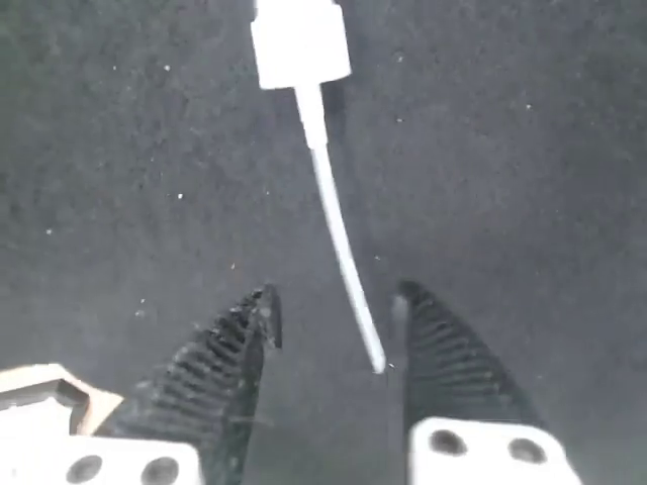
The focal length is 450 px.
Comparing the spot at (150,311) with the spot at (30,86), the nearer to the camera is the spot at (30,86).
Out of the spot at (111,55) and the spot at (131,293), closest to the camera is the spot at (111,55).
The camera is separated from the spot at (236,244) by sixteen centimetres.
The estimated depth of the spot at (453,293) from the camera is seventeen centimetres.
The spot at (214,276) appears at a camera distance of sixteen centimetres.
The Euclidean distance from the spot at (150,311) to the spot at (214,276) measures three centimetres.
